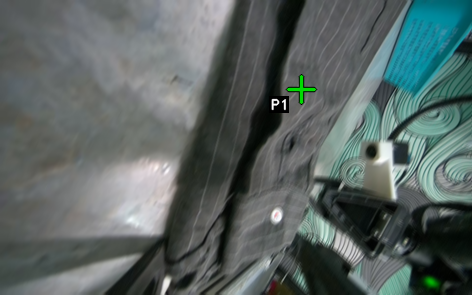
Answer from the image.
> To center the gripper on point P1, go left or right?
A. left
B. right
B
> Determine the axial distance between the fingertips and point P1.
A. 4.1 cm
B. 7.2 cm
A
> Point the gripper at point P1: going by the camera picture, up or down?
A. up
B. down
A
